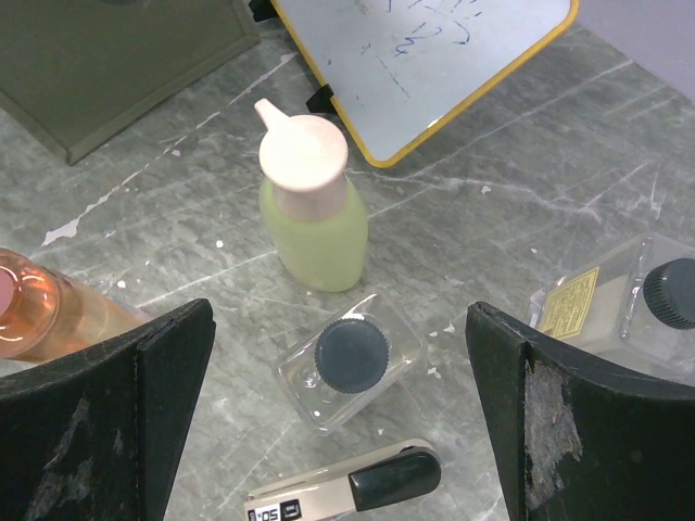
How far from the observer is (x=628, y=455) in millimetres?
64

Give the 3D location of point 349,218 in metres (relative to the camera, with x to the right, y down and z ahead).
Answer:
(-0.004, -0.025, 0.275)

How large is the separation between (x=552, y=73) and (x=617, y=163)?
126mm

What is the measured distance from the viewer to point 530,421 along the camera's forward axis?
0.098 metres

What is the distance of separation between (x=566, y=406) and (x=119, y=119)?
486 mm

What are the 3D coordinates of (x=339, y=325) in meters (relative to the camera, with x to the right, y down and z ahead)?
(-0.008, 0.032, 0.203)

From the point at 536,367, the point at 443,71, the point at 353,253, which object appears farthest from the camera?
the point at 443,71

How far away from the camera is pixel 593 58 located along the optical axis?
0.488 m

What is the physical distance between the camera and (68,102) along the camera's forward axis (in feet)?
1.297

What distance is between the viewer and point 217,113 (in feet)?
1.479

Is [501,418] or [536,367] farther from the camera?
[501,418]

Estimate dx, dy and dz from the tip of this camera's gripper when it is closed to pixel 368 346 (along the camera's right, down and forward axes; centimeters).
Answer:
(0.9, 2.5, 5.0)

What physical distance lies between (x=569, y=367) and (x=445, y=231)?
0.335m

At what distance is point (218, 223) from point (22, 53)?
202 mm

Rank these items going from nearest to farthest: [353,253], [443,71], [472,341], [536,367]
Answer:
[536,367]
[472,341]
[353,253]
[443,71]

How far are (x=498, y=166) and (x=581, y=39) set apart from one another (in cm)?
20.9

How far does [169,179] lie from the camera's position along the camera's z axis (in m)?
0.424

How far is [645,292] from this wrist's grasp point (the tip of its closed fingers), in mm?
177

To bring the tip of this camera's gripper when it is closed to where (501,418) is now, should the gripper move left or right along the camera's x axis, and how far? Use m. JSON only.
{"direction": "right", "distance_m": 0.043}

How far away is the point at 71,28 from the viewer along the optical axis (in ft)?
1.155

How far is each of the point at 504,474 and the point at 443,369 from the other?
264 millimetres

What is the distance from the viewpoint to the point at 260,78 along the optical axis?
466 mm

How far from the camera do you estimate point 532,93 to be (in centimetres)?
46.9

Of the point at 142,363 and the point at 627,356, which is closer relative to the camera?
the point at 142,363

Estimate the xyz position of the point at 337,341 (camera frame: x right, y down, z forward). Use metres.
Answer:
(-0.009, 0.039, 0.201)

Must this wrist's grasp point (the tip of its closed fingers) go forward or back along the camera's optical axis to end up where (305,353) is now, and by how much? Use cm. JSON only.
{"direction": "forward", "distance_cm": 6.6}
